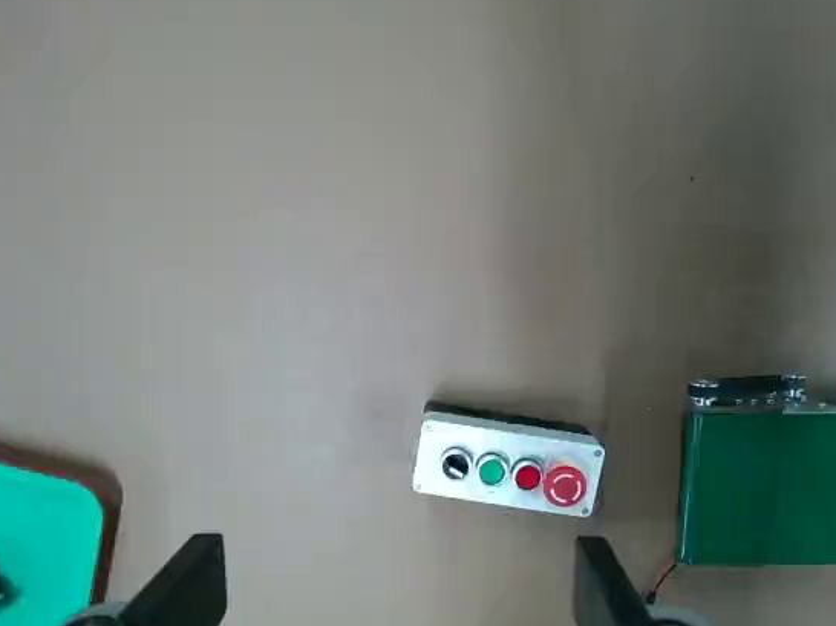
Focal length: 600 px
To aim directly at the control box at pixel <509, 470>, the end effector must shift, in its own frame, down.
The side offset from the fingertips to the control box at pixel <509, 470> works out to 6.9 centimetres right.
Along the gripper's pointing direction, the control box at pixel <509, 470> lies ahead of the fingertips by 37.8 centimetres.
